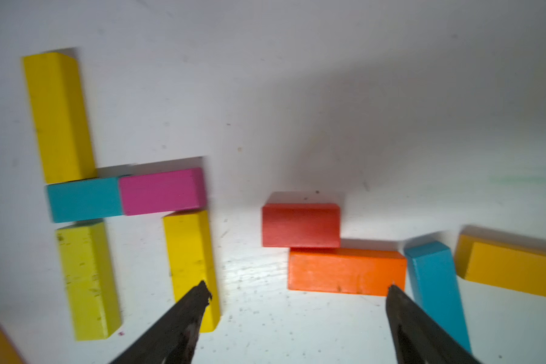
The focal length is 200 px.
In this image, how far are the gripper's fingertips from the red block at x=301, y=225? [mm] Approx. 63 mm
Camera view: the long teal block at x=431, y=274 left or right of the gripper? Right
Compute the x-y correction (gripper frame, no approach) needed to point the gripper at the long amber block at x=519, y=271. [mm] 169 mm right, then 35 mm down
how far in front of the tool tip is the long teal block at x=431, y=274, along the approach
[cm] Approx. 4.8 cm
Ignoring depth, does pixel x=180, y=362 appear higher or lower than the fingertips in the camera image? Lower
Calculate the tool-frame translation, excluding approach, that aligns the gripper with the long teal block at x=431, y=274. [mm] 107 mm right, then 41 mm down
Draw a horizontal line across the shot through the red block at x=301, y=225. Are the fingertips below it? Yes
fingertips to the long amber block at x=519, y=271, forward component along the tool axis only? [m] Approx. 0.046 m
